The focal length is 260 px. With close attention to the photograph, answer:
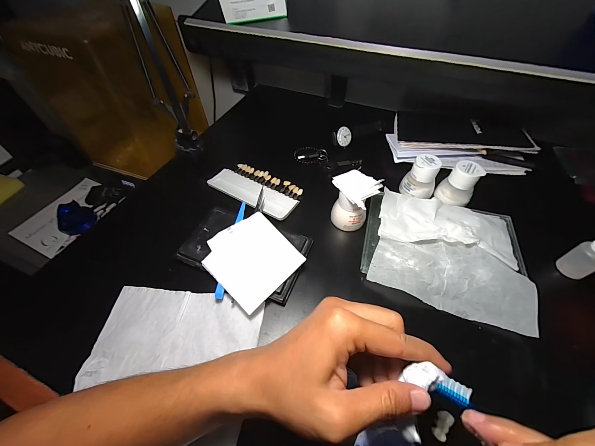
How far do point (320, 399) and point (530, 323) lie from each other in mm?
264

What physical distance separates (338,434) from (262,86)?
70.9cm

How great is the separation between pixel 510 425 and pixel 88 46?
628mm

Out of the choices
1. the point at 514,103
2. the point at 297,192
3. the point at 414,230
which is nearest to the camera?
the point at 414,230

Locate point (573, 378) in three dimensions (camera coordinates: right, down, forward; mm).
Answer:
(271, 153, 253)

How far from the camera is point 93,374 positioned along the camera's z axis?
0.255m

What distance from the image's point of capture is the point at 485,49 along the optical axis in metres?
0.463

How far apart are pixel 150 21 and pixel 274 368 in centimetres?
44.1

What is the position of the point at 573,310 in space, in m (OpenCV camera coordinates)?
(0.327, 0.103, 0.305)

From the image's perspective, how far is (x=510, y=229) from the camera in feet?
1.194

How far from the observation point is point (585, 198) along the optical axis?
0.406 metres

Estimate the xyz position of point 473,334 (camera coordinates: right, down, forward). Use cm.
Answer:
(19.6, 12.3, 28.6)

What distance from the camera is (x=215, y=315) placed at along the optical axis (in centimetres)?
29.3

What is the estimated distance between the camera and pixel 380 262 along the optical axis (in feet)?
1.076

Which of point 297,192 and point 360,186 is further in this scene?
point 297,192

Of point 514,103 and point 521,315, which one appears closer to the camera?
point 521,315

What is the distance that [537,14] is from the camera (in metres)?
0.405

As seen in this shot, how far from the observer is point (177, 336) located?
0.279 metres

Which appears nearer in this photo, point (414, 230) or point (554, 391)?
point (554, 391)

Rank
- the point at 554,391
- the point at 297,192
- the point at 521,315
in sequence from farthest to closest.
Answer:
the point at 297,192 → the point at 521,315 → the point at 554,391

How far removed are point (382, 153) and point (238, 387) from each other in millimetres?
447

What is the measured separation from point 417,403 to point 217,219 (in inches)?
11.68

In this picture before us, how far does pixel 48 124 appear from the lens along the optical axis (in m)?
0.631
